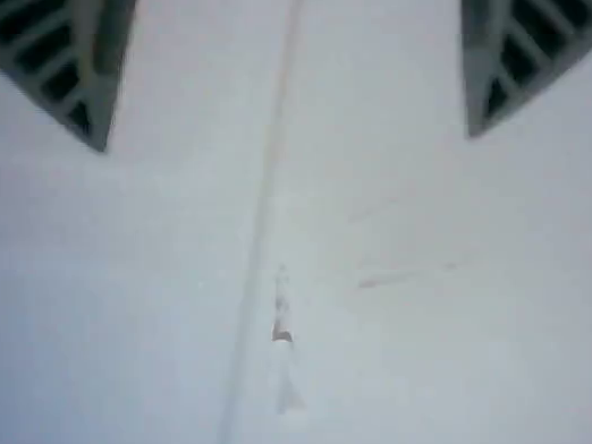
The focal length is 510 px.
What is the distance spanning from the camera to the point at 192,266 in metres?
0.194

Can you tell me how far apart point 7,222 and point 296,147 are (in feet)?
0.376

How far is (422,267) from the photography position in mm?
197

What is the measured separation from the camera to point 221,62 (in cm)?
20.6

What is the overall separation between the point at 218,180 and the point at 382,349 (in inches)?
3.51

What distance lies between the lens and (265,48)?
20.8 centimetres

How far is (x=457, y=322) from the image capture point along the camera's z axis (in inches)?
7.65

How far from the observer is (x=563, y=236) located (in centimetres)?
20.1

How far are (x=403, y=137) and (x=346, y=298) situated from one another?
67mm

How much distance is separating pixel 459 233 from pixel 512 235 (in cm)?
2.0

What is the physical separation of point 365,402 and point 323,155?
0.308 feet

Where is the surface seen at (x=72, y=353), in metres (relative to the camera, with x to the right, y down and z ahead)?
(-0.083, 0.049, 0.188)

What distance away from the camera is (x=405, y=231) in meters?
0.199

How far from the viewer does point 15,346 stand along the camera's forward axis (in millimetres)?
188

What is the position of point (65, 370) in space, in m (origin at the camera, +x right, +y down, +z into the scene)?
(-0.085, 0.055, 0.187)

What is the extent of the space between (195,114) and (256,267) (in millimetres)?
65

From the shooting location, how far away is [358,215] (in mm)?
199

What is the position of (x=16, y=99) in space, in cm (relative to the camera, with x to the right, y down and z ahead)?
(-11.1, -4.9, 20.3)
